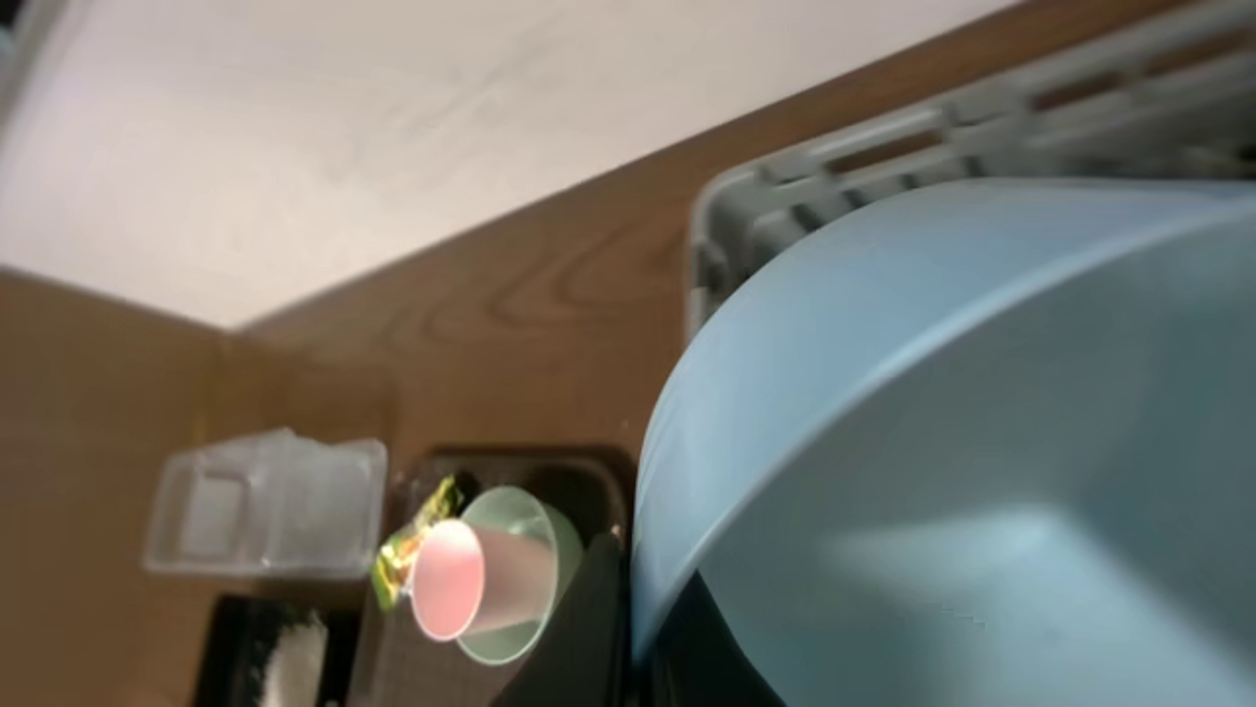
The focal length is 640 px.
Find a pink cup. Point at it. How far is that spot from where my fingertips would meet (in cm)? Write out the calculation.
Where the fingertips would meet: at (620, 585), depth: about 9.5 cm
Pink cup: at (485, 570), depth: about 40.5 cm
Ahead = object depth - fingertip depth = 40.5 - 9.5 = 31.0 cm
Right of the fingertips: about -8.7 cm
Down from the fingertips: about 10.5 cm
Total distance = sqrt(ahead^2 + right^2 + down^2) = sqrt(31.0^2 + (-8.7)^2 + 10.5^2) = 33.9 cm
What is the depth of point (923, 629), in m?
0.139
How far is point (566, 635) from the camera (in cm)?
6.3
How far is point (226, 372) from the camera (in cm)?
106.0
